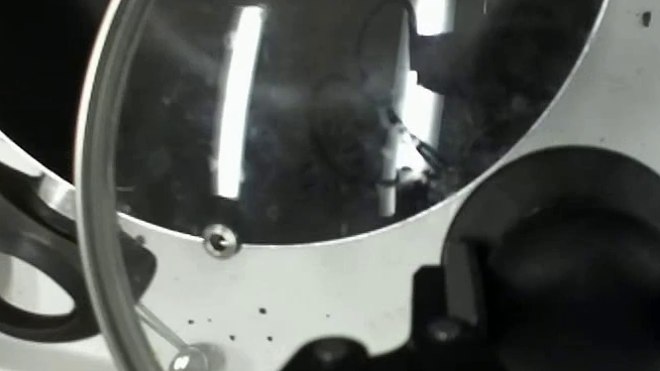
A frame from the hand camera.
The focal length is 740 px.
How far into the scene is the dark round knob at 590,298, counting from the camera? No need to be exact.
Roughly 14cm from the viewpoint.
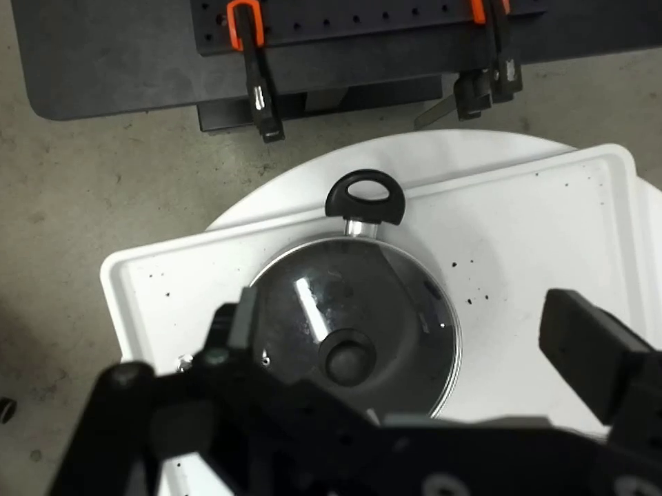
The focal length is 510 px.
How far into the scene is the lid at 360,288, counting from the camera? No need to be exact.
Roughly 58cm from the viewpoint.
